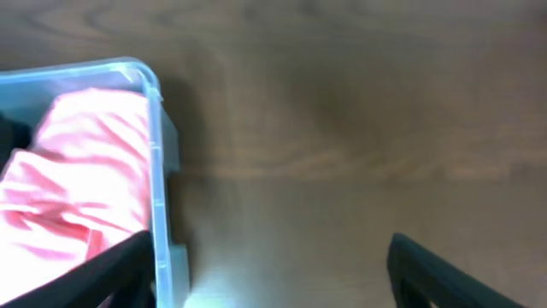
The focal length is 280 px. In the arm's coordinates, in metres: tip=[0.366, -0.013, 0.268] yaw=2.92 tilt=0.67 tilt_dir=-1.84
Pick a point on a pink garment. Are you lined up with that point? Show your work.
Pink garment: at (74, 184)
Going straight down, the gripper lands at: (263, 230)
Gap right in the picture ~ -0.167 m
Gap up in the picture ~ 0.039 m
Picture right, in the arm's axes = (cos(yaw), sin(yaw)) = (cos(2.92), sin(2.92)) = (-0.976, 0.220)
Picture up, in the arm's axes = (-sin(yaw), cos(yaw)) = (-0.220, -0.976)
Move = gap right * picture right + gap up * picture up = -0.167 * (-0.976, 0.220) + 0.039 * (-0.220, -0.976) = (0.154, -0.075) m
Goal = tip + move = (0.366, -0.013) + (0.154, -0.075) = (0.520, -0.088) m
Length of the move = sqrt(0.154**2 + (-0.075)**2) = 0.171 m
Lined up (within 0.02 m)? 0.171 >= 0.02, so no
